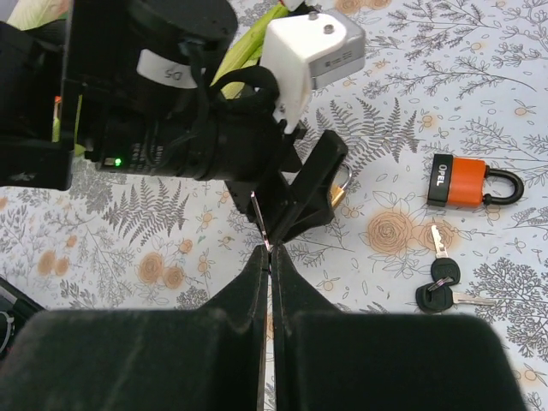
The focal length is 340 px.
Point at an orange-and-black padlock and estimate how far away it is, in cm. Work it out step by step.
Pixel: (457, 177)
Endpoints: (473, 206), (480, 160)
Span in pixels = √((480 - 473)² + (206 - 160)²) = 47 px
Physical span ≈ 4.1 cm
Depth = focal length × physical span / span in pixels = 340 × 4.1 / 47 = 29.7 cm
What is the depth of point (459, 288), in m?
0.278
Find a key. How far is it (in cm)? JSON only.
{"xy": [434, 301], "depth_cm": 27.2}
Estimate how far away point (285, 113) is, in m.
0.222
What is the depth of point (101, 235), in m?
0.482
